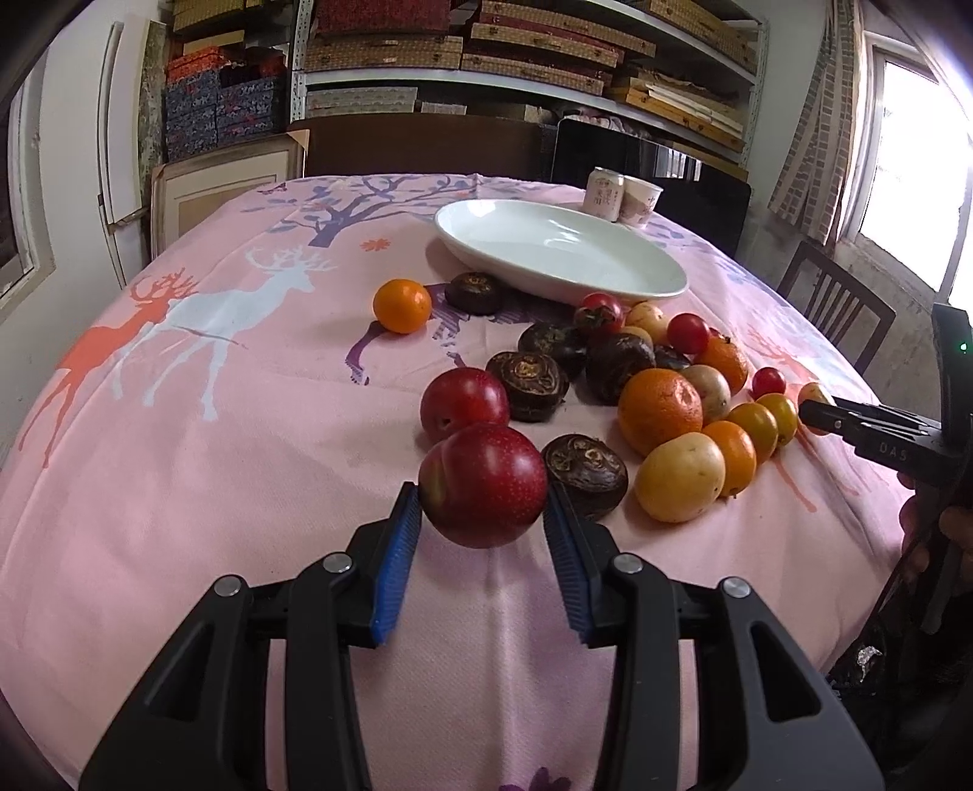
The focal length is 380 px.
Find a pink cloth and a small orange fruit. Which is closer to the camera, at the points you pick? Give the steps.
Pink cloth: pixel (231, 418), depth ≈ 15.8 cm
Small orange fruit: pixel (403, 303), depth ≈ 22.1 cm
Comparison: 15.8 < 22.1
Answer: pink cloth
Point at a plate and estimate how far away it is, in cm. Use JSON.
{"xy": [559, 254], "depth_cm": 37.1}
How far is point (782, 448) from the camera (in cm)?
19.2
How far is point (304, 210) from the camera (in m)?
0.436
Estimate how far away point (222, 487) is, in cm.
13.1
